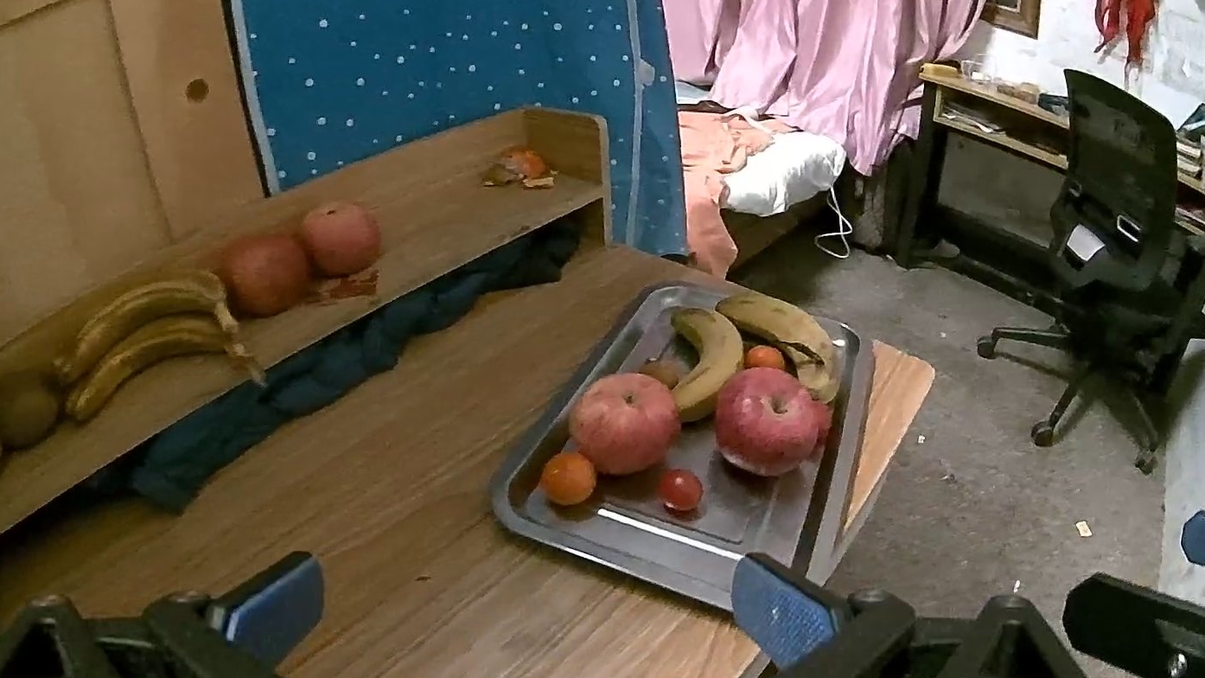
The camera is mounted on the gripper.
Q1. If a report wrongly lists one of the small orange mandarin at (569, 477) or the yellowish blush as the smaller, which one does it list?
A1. The yellowish blush

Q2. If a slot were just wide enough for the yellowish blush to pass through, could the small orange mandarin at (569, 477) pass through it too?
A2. Yes

